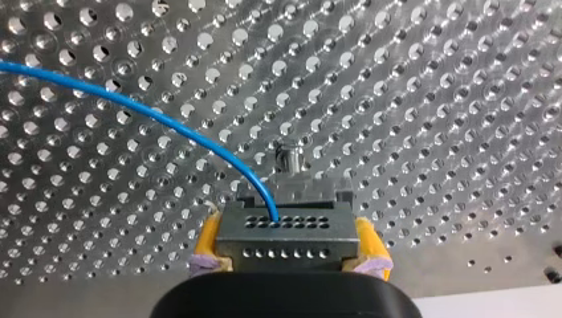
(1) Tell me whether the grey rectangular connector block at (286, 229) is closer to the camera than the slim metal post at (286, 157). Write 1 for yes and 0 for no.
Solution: 1
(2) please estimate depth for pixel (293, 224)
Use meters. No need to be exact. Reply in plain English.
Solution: The estimated depth of pixel (293, 224) from the camera is 0.13 m.
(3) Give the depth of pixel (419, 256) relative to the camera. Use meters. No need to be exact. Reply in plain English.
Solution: The distance from the camera to pixel (419, 256) is 0.32 m.
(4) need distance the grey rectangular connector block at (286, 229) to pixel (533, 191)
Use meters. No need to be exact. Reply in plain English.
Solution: The straight-line distance between the grey rectangular connector block at (286, 229) and pixel (533, 191) is 0.24 m.
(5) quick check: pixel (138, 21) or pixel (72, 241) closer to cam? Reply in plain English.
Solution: In this photo, of pixel (138, 21) and pixel (72, 241), the one closer to the camera is pixel (138, 21).
